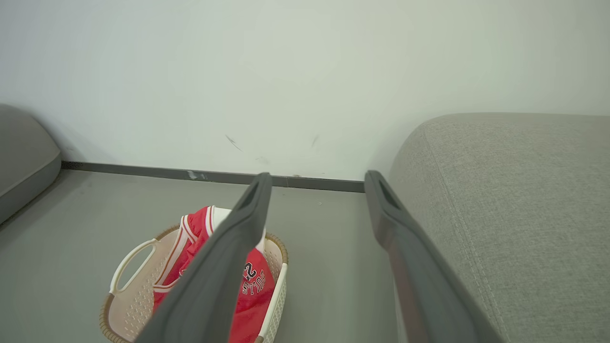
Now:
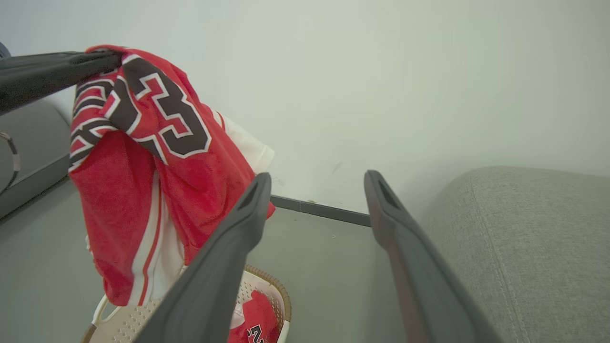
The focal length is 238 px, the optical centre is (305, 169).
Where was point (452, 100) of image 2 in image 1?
[406, 65]
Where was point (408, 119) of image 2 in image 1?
[372, 87]
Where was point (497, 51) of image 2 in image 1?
[437, 18]
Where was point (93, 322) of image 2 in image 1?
[111, 291]
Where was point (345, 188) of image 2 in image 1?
[325, 158]
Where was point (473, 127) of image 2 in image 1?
[427, 88]
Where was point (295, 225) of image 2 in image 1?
[284, 199]
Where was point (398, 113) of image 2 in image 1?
[362, 82]
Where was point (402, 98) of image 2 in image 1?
[365, 68]
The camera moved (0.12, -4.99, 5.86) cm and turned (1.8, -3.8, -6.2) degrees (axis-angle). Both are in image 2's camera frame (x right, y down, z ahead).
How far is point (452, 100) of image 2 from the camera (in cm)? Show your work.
In image 1: (406, 65)
Lens distortion: small
Without the rotation = (406, 65) rotated by (-1.8, 3.8, 6.2) degrees = (434, 83)
Parallax in x = 434 - 452 = -18 px
Pixels from centre = 434 - 305 = 129 px
Depth = (focal length * move right - pixels from centre * move ahead) / parallax = (238 * 0.12 - 129 * 5.86) / (-18) = (28.56 - 755.94) / (-18) = -727.38 / (-18) = 40.4 cm
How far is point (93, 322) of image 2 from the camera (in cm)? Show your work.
In image 1: (111, 291)
Lens distortion: too large to triangulate
Depth by eye ~ 34.4 cm
